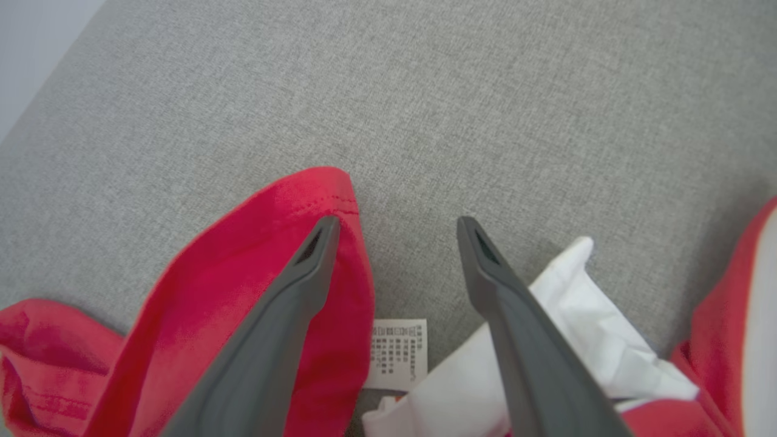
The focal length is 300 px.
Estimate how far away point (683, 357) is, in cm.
10.1
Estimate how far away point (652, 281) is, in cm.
11.2
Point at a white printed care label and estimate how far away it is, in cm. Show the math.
Position in the image: (397, 352)
Opposite edges: (394, 389), (400, 319)
Apparent size = sqrt((400 - 394)^2 + (389 - 319)^2) = 70 px
Real size: about 2.5 cm
Distance = focal length * real size / apparent size = 300 * 2.5 / 70 = 10.7 cm
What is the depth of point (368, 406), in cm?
10.9
